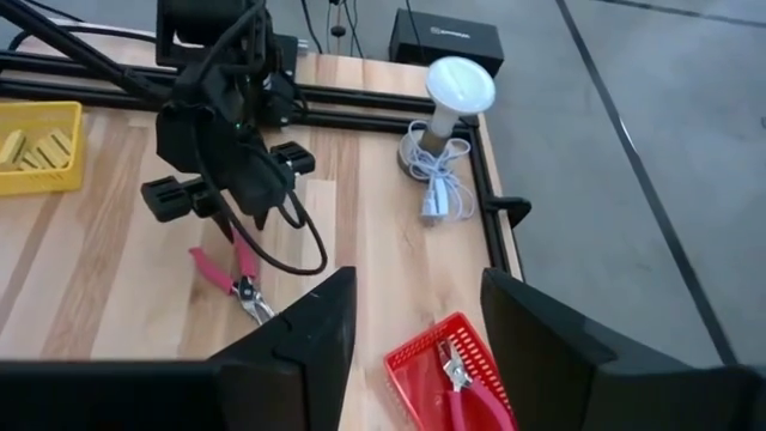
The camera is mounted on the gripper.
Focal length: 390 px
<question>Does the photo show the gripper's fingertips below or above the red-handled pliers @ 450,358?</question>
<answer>Above</answer>
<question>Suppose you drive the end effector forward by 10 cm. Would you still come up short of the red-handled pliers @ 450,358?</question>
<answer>Yes</answer>
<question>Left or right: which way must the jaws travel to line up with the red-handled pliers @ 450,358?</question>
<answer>right</answer>
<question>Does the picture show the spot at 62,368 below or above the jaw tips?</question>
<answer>Below</answer>
